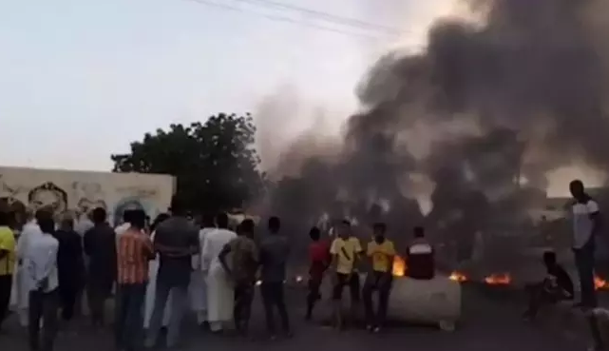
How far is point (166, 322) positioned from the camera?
36.0 feet

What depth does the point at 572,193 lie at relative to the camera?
10152 mm

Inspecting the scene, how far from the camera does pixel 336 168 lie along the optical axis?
24.9 m

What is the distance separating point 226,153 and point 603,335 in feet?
77.3

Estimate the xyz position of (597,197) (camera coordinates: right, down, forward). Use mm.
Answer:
(7053, 527, 20602)

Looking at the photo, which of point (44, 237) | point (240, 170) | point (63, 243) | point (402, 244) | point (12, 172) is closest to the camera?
point (44, 237)

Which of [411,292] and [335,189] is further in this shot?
[335,189]

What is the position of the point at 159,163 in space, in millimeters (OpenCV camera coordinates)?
(-5620, -477, 33025)

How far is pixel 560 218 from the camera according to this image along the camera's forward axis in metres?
22.7

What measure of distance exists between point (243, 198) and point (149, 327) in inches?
765

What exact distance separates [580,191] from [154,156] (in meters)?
25.3

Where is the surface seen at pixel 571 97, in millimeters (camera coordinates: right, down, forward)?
(6460, -1885, 20679)

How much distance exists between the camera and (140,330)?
945 centimetres

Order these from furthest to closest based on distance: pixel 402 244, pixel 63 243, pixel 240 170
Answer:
pixel 240 170, pixel 402 244, pixel 63 243

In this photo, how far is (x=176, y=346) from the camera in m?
10.1

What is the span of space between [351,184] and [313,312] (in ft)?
34.3

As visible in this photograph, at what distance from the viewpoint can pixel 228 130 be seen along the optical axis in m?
31.5

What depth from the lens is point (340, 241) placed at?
40.4 feet

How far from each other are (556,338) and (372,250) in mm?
2769

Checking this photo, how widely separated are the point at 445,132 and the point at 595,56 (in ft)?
15.9

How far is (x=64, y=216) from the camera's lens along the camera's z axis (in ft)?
40.1

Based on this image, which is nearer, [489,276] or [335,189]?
[489,276]
